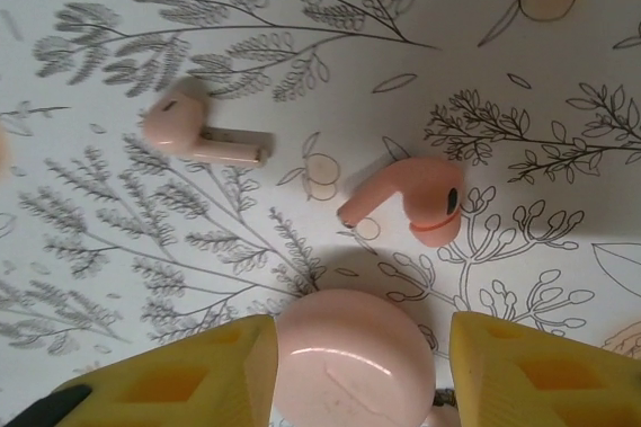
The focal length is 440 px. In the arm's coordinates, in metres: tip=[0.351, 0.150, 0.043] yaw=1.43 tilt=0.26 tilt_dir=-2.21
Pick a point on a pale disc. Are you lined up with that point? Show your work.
Pale disc: at (350, 370)
Going straight down, the gripper lands at: (387, 259)
Gap right in the image ~ -0.006 m
Gap up in the image ~ -0.021 m
Image right, in the arm's axes = (cos(yaw), sin(yaw)) = (cos(1.43), sin(1.43)) = (0.140, 0.990)
Image up, in the arm's axes = (-sin(yaw), cos(yaw)) = (-0.990, 0.140)
Move = gap right * image right + gap up * image up = -0.006 * (0.140, 0.990) + (-0.021) * (-0.990, 0.140) = (0.020, -0.009) m
New position = tip + move = (0.351, 0.150) + (0.020, -0.009) = (0.371, 0.141) m
Length of the move = sqrt(0.020**2 + (-0.009)**2) = 0.022 m
Lined up (within 0.02 m)? 0.022 >= 0.02, so no
